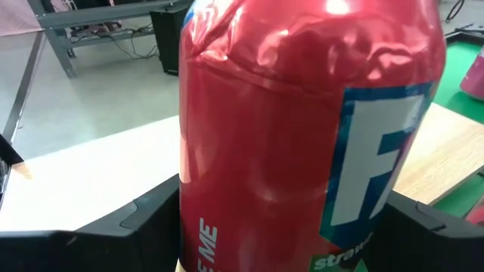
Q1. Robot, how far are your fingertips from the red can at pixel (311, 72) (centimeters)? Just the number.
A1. 7

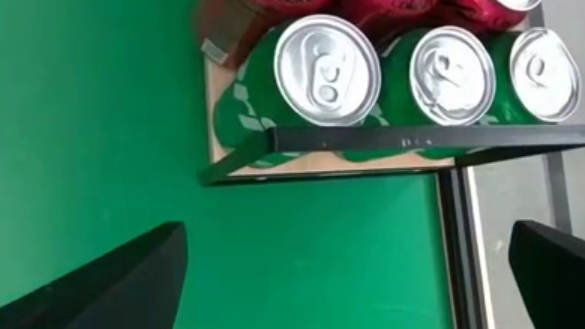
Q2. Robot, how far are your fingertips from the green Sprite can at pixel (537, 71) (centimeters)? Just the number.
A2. 21

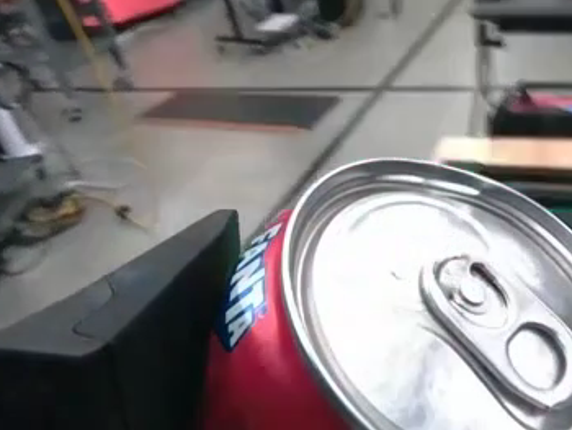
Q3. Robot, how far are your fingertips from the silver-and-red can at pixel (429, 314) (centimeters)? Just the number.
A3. 3

